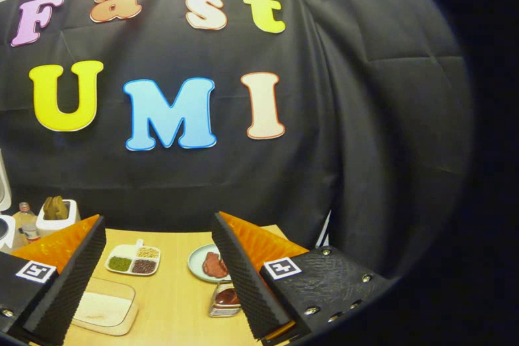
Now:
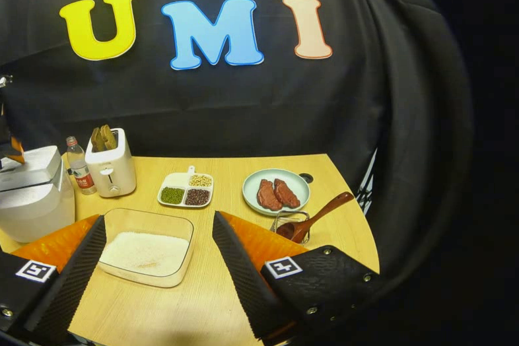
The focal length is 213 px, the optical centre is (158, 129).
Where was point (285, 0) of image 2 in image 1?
[243, 79]
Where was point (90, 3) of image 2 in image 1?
[58, 70]
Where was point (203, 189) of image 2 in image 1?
[150, 260]
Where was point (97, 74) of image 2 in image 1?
[57, 142]
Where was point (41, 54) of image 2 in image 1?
[6, 113]
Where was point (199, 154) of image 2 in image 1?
[147, 229]
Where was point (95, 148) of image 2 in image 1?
[46, 216]
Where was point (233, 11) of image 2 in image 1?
[191, 93]
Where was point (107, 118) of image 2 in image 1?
[61, 188]
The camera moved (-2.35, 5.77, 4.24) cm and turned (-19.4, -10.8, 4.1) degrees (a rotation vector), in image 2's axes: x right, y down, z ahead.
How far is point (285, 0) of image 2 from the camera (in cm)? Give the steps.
In image 1: (243, 79)
Lens distortion: too large to triangulate
Estimated depth: about 56.5 cm
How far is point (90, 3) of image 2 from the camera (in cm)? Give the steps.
In image 1: (58, 70)
Lens distortion: too large to triangulate
Estimated depth: about 66.1 cm
